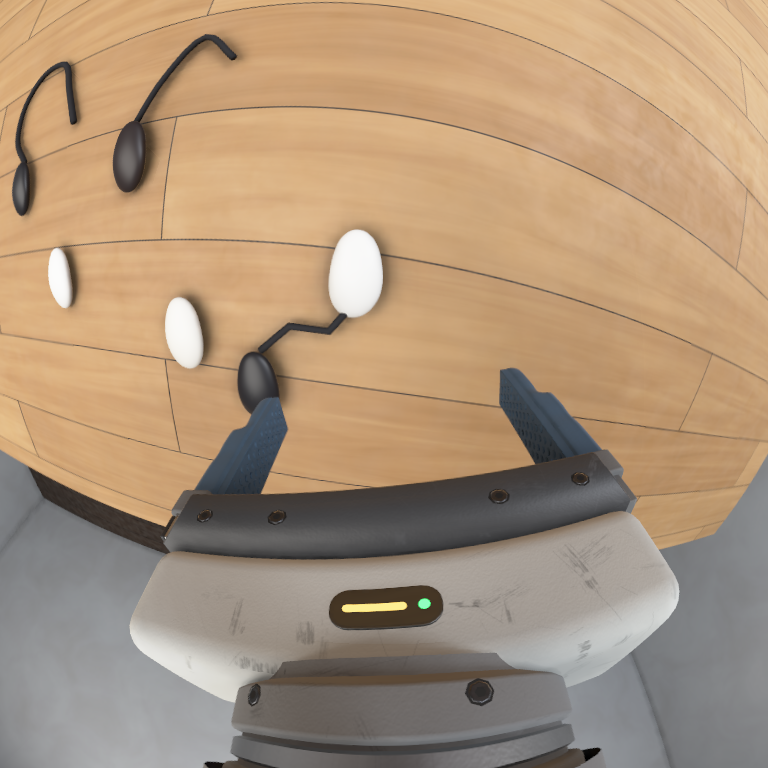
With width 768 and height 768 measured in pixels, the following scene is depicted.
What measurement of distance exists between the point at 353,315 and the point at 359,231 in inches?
3.11

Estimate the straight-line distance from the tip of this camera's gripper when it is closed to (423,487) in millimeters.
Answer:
91

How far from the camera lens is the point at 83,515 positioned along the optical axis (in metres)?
1.63

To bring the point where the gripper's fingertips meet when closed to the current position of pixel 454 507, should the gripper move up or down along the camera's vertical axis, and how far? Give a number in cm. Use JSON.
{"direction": "down", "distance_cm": 1.8}

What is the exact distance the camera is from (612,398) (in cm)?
36.2

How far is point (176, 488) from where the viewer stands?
426 millimetres

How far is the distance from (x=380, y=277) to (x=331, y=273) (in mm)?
44

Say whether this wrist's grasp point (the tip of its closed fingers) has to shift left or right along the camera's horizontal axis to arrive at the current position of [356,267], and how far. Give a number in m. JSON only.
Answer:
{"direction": "left", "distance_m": 0.027}

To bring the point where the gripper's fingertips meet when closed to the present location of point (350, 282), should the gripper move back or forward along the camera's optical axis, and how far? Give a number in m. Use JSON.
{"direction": "forward", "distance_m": 0.117}

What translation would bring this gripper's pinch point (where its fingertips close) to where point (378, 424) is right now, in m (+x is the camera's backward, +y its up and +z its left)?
(-0.209, -0.037, 0.009)

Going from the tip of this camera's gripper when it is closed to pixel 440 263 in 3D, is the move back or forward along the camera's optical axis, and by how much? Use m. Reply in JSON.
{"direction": "forward", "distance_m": 0.133}

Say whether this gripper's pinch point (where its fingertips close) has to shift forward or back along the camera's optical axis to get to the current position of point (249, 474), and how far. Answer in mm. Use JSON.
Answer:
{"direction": "back", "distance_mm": 45}

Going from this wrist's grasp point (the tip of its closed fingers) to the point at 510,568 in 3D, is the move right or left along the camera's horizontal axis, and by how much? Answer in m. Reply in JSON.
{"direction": "right", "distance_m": 0.019}

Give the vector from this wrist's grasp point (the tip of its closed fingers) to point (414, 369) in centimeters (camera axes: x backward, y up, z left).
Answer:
(-18.0, 2.3, -2.9)

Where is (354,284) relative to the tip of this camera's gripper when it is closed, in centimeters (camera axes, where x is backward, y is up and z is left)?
(-11.8, 9.6, 2.9)

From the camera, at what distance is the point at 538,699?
0.03 m

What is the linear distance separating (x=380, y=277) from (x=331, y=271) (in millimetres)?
44

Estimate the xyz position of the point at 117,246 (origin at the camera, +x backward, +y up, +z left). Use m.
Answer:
(-0.273, 0.159, 0.309)

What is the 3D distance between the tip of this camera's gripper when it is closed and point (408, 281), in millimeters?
178

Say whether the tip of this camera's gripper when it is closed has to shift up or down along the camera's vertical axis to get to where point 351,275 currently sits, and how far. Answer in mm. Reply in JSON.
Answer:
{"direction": "up", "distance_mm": 103}
